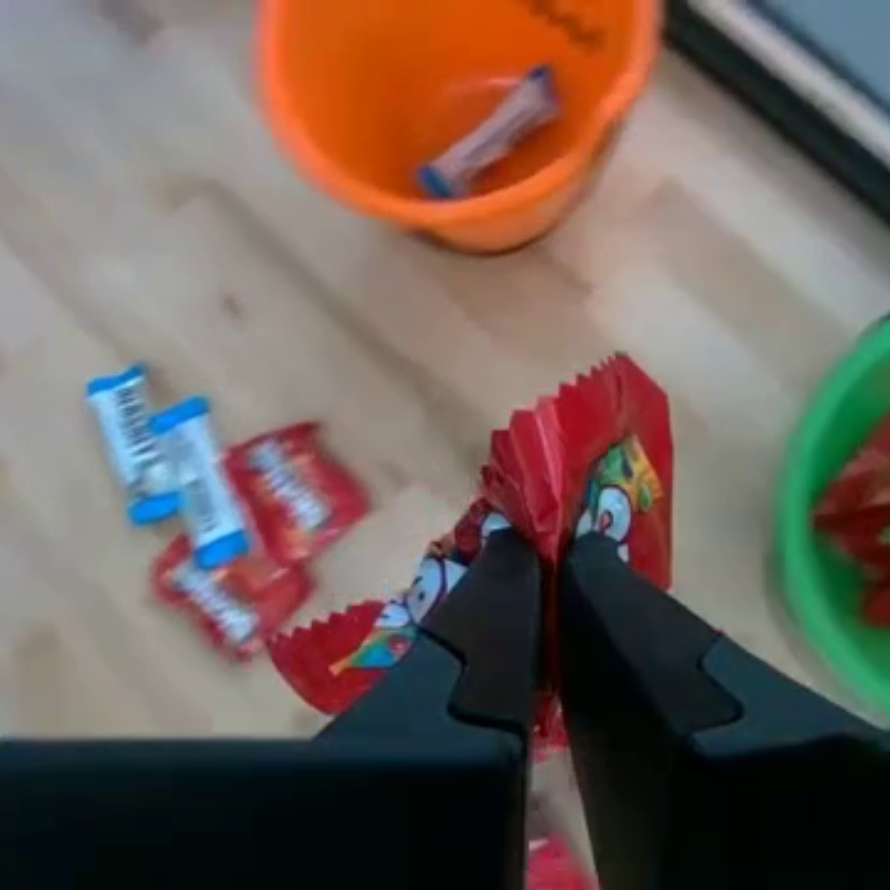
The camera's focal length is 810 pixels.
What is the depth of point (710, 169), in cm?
43.8
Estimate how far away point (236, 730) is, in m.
0.458
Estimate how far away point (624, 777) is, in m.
0.071
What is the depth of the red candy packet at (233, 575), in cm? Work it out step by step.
Actual span ≈ 5.6 cm
Edge pixels: (193, 621), (257, 549)
Apparent span = sqrt((257 - 193)^2 + (621 - 549)^2) = 96 px
Distance = focal length * actual span / apparent span = 810 * 5.6 / 96 = 47.2 cm
